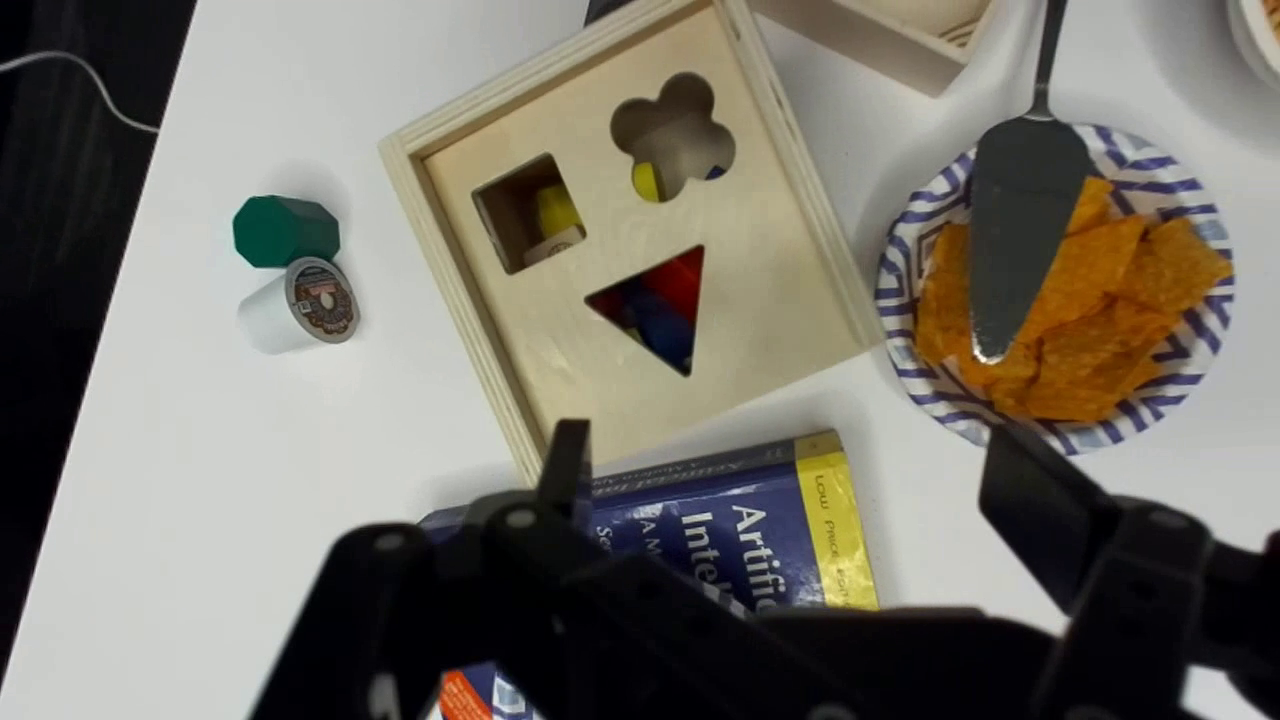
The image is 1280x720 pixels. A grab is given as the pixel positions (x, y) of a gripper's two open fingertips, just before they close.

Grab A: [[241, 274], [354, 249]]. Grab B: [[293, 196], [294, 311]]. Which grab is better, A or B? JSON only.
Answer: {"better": "A", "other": "finger_hits_object"}

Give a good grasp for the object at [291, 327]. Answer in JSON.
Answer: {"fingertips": [[235, 266], [365, 285]]}

